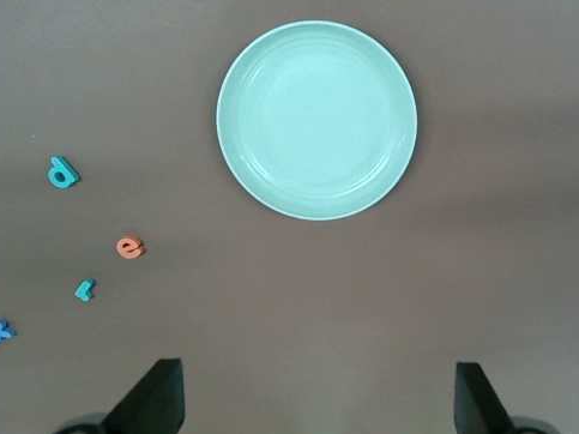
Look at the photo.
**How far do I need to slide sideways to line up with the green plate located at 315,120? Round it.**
I'd say 1 inch left.

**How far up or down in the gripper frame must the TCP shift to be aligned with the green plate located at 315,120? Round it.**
Estimate: 4 inches up.

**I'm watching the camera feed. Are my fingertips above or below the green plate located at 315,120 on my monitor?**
The fingertips appear below the green plate located at 315,120 in the image.

